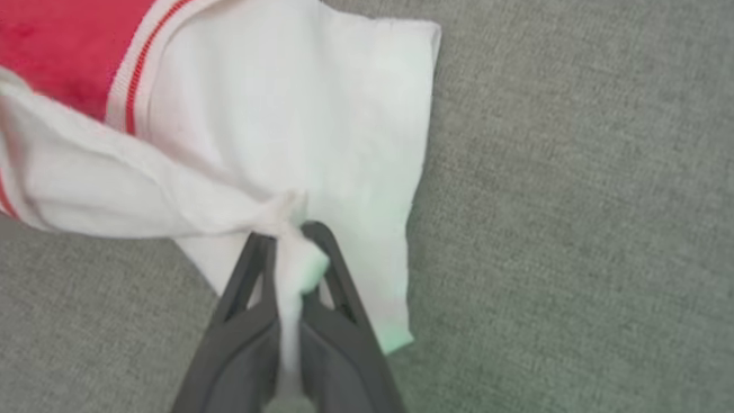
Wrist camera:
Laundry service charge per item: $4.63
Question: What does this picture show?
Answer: It shows a dark gripper holding part of a white and red piece of cloth above a grey textured surface.

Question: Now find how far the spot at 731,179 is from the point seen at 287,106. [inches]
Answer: 4.2

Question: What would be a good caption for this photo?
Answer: A gripper pinches a fold of white fabric with red trim over a grey surface.

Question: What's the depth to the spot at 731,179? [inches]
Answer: 5.6

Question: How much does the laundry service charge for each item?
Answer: $4.63 per item

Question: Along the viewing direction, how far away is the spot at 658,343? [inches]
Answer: 5.3

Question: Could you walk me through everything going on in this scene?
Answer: A dark two-fingered gripper reaches in from the bottom and pinches a fold of white fabric. The fabric has red stripes along its trim, and a patch of red cloth shows in the upper left corner. It all lies on a plain grey textured surface.

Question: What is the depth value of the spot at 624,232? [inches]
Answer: 5.5

